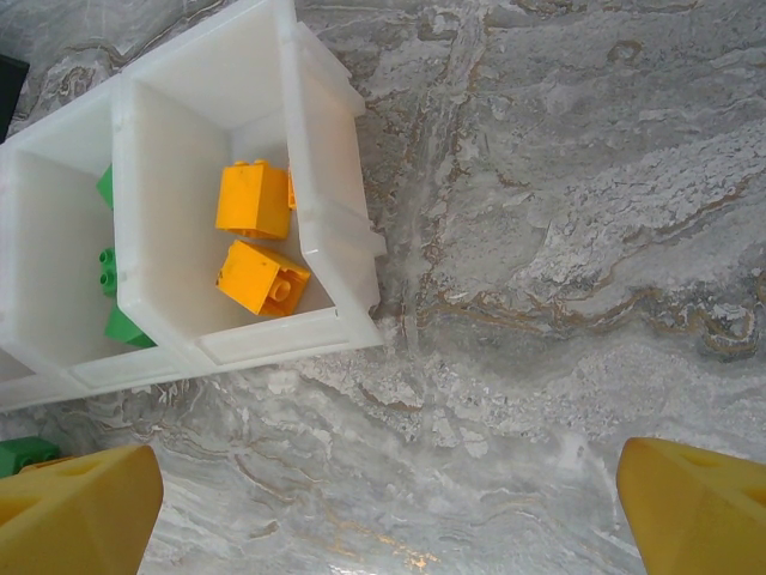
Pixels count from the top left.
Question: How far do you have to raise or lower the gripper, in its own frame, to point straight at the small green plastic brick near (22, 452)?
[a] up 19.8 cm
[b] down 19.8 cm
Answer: [b]

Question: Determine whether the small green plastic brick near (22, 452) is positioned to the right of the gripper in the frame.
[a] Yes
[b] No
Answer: [b]

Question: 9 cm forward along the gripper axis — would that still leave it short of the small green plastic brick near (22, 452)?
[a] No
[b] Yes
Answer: [b]

